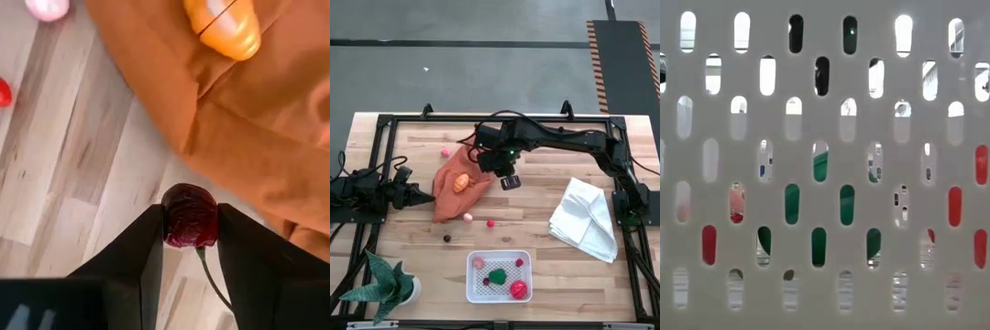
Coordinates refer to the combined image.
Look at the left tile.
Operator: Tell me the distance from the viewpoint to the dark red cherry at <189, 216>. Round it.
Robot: Around 4 in.
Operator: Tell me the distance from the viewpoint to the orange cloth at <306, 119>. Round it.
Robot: Around 9 in.
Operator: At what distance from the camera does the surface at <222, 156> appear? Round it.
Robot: Around 9 in.
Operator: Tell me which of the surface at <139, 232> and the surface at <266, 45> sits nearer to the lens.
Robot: The surface at <139, 232>.
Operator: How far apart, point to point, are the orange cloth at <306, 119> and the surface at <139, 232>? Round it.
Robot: Around 8 in.
